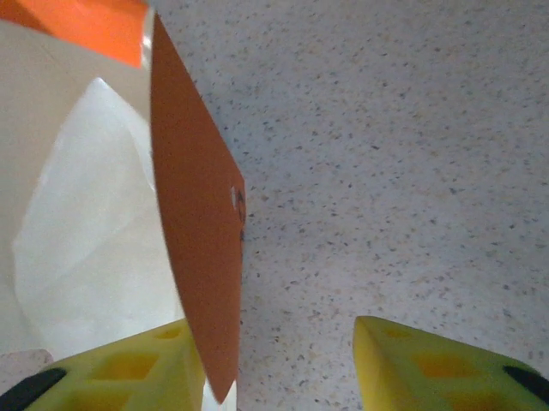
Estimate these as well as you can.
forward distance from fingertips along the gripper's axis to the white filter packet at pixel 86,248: 9 centimeters
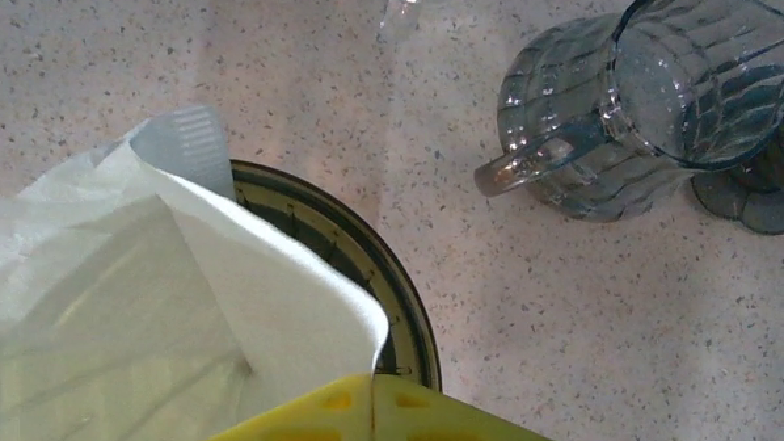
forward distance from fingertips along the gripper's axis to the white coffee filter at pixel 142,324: 4 centimeters
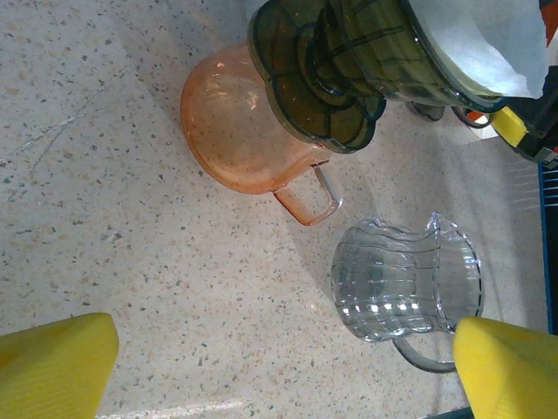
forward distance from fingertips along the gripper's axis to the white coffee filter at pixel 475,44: 4 centimeters
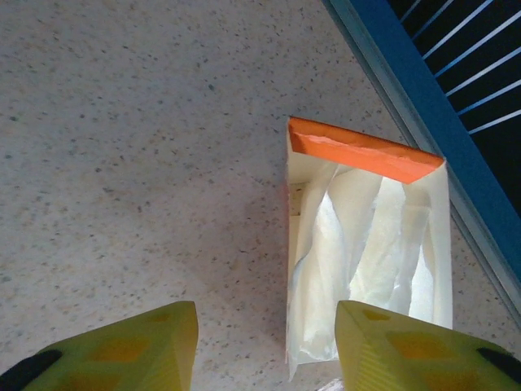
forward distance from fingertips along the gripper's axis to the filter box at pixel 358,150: 3 centimeters
